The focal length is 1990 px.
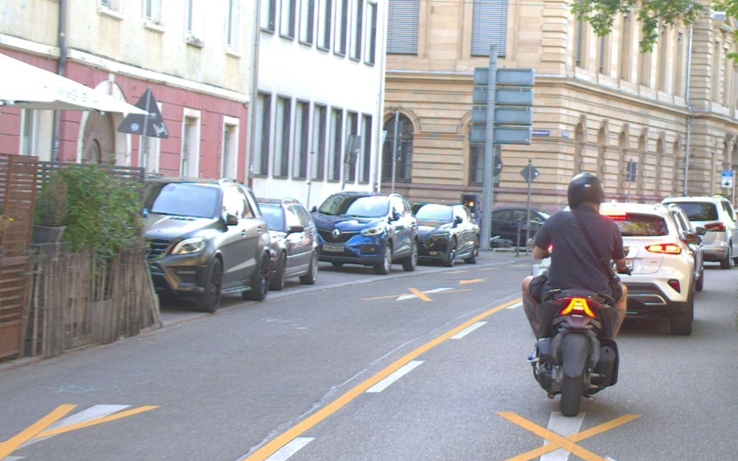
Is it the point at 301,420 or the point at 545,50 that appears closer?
the point at 301,420

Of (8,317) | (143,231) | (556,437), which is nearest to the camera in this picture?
(556,437)

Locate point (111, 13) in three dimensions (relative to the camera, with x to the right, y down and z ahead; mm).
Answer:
(-4518, -3793, 34995)

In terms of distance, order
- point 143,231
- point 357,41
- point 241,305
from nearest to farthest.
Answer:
point 143,231 → point 241,305 → point 357,41

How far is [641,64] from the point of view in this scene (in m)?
78.8

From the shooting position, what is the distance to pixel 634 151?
7832 centimetres

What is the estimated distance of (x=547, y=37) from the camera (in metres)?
70.8

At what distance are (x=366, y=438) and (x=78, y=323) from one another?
276 inches

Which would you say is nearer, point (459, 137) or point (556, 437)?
point (556, 437)

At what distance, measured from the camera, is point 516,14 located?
71286 millimetres

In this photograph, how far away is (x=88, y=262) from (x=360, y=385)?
168 inches

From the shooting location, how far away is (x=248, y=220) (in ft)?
85.8

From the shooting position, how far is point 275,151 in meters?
48.0

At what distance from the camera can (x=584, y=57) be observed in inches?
2801

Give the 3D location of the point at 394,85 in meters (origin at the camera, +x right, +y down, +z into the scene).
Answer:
(0.78, -4.30, 59.23)

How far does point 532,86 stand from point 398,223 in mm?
18923

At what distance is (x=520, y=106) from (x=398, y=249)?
19213 millimetres

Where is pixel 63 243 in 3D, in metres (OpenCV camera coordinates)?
(-2.84, 0.12, 18.64)

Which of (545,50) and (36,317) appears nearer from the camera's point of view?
(36,317)

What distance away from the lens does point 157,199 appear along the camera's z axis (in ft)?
73.7

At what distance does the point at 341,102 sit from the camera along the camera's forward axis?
175 ft

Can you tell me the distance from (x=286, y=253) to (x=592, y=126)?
1763 inches

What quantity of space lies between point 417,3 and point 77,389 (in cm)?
5745
